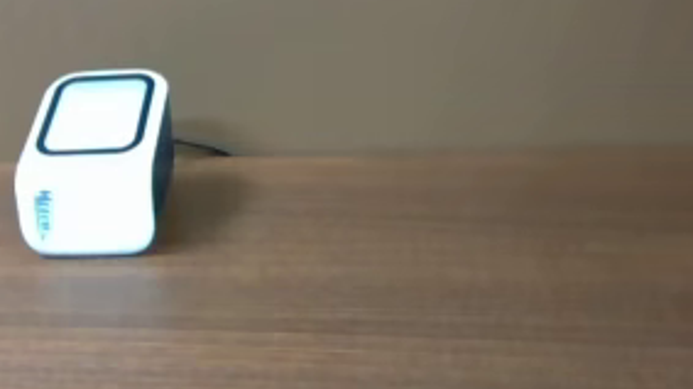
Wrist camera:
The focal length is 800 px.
Where along the depth axis is the point at (579, 211), counting from the camera? Use centimeters. around 53.9 centimetres
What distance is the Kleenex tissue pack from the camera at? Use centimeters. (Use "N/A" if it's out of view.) N/A
Point to the scanner. (Use "N/A" if it's out of view.) (94, 162)
Work out how far the point at (464, 6) is from the camera's viewpoint. Use centimeters. around 58.5 centimetres
